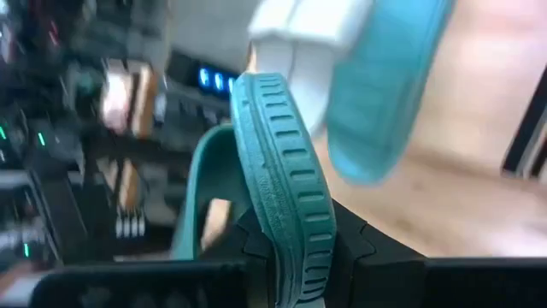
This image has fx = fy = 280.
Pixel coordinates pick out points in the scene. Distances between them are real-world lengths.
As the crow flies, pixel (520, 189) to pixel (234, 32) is 241.9 centimetres.
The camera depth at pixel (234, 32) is 241.5 centimetres.
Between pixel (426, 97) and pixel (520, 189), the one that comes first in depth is pixel (426, 97).
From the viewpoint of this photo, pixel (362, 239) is 6.7 centimetres away.
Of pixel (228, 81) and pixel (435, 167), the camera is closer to pixel (435, 167).
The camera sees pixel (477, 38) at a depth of 27.3 centimetres.
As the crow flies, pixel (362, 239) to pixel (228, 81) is 197.2 centimetres.
